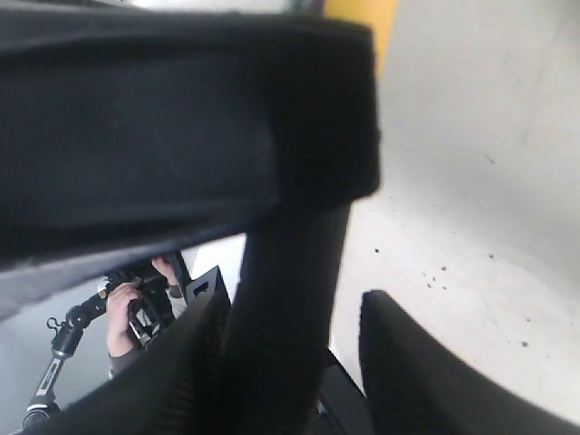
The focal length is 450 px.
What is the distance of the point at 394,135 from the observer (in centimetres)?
18.1

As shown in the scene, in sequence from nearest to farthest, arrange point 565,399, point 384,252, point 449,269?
point 565,399, point 449,269, point 384,252

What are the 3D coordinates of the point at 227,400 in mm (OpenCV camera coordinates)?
(-12, 39, 89)

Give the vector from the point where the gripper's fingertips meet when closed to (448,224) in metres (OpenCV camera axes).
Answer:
(0.058, -0.025, 0.049)

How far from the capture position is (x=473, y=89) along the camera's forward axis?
134mm

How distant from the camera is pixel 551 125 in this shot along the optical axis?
11.5 cm

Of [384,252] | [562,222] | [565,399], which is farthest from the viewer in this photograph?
[384,252]

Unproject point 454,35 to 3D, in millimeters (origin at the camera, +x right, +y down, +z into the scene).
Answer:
(49, -49, 134)

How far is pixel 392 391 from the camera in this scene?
0.295 ft

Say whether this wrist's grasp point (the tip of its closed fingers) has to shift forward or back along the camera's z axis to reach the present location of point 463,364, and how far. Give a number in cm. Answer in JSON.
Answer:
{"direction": "back", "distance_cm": 3.9}

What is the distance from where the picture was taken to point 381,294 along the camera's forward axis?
11.4 centimetres

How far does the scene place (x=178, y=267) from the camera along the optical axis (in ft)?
4.12

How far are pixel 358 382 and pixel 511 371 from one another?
21.2 centimetres

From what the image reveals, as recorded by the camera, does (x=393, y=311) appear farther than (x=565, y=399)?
No

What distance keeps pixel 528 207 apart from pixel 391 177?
0.07 m

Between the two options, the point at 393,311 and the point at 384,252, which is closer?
the point at 393,311

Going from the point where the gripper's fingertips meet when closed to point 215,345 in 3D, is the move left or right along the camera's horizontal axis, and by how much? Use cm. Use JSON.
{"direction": "left", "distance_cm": 1.8}

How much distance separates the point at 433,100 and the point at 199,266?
1119 millimetres

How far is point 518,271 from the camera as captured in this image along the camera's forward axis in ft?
0.47

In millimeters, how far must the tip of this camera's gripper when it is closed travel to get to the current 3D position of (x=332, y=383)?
281

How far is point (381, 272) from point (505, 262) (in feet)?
0.31

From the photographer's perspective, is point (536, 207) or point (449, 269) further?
point (449, 269)

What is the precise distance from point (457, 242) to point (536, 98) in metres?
0.07

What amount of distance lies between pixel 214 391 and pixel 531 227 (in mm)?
100

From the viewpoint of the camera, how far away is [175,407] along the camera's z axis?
72 millimetres

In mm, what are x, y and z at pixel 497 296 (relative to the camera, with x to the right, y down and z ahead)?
(73, 34, 158)

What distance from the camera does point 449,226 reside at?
6.67 inches
